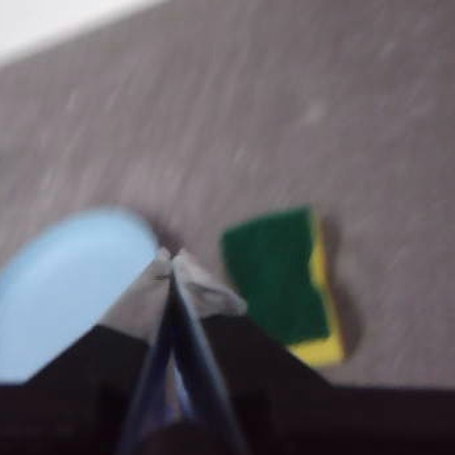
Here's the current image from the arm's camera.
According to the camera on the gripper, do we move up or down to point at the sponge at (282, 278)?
down
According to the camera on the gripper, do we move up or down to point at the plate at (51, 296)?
down
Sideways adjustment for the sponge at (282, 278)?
right: 0.069 meters
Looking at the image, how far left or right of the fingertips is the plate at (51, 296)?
left: 0.106 meters
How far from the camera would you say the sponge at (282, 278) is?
about 0.374 meters
